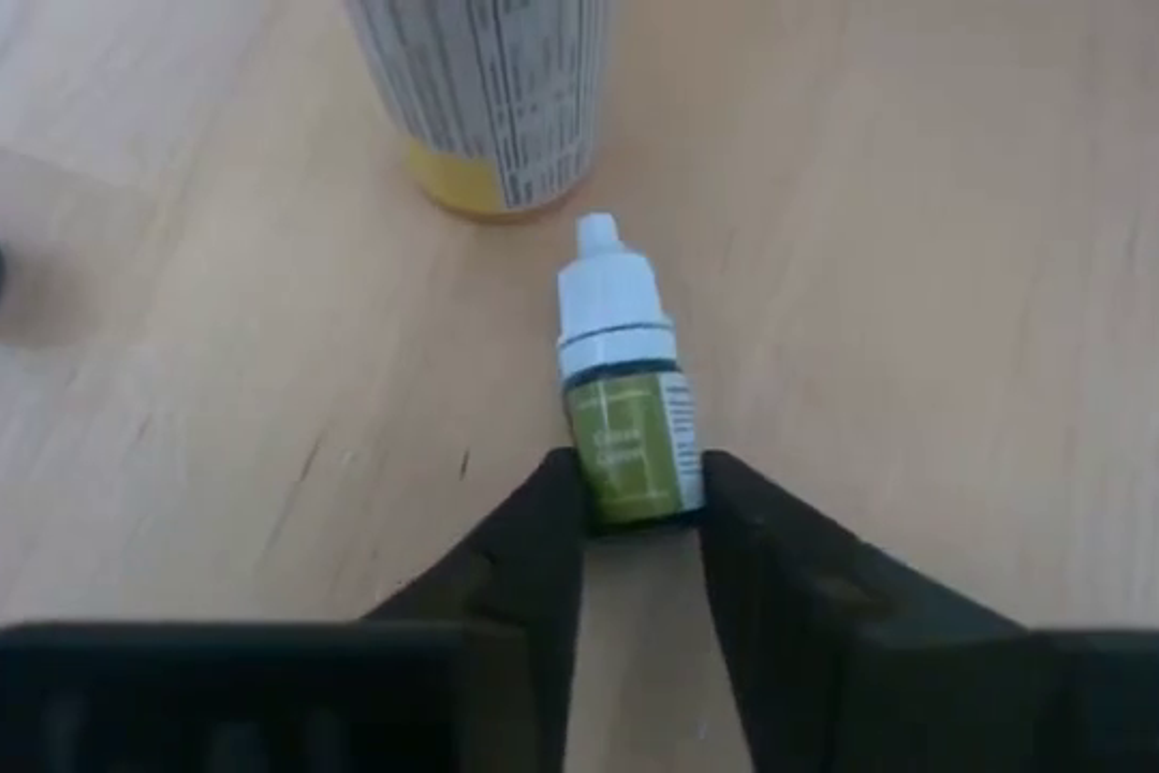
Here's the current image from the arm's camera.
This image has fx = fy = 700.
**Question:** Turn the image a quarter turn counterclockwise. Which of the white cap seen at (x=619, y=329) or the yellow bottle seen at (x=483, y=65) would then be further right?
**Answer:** The white cap

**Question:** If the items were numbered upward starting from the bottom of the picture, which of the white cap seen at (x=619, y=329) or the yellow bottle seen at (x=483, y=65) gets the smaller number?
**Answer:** The white cap

